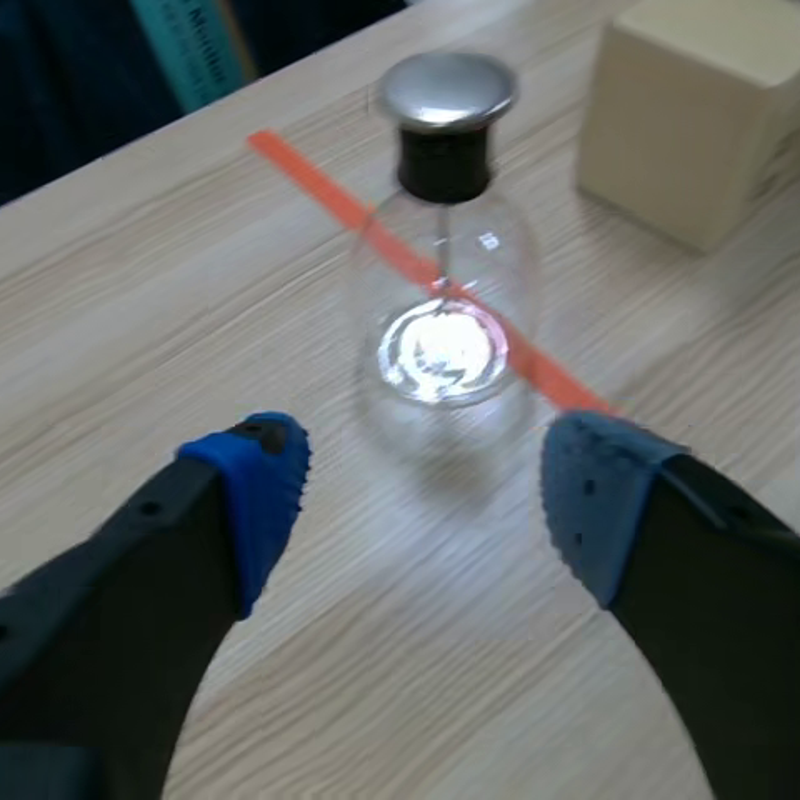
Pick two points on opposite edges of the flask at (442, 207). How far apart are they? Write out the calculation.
Physical size ≈ 17.4 cm
Opposite edges: (442, 54), (442, 452)
Apparent size = 452 − 54 = 398 px
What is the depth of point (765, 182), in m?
0.366
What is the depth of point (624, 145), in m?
0.367
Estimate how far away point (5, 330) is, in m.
0.399
